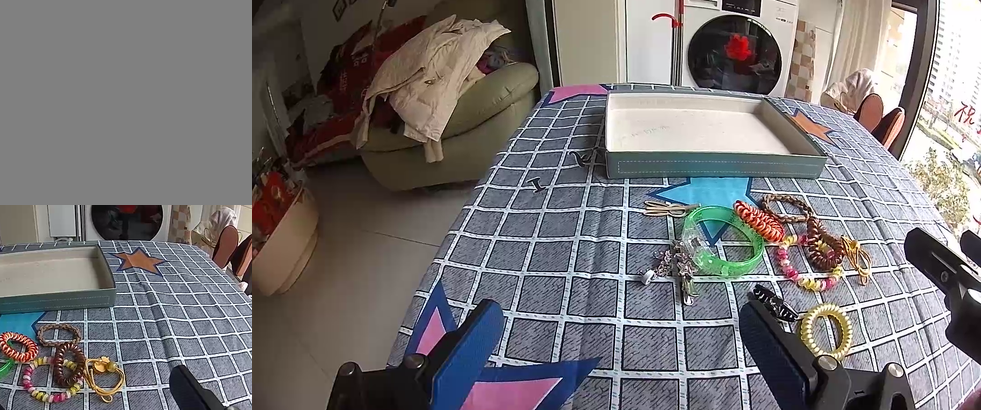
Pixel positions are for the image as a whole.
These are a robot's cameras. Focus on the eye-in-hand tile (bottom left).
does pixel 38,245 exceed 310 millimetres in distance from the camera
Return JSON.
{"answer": true}
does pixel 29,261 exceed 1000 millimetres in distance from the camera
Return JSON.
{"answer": false}
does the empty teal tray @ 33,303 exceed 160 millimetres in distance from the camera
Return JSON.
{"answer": true}
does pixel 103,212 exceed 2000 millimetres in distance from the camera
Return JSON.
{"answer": false}
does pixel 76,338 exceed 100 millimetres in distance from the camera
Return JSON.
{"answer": true}
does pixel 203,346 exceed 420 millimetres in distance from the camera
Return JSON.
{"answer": false}
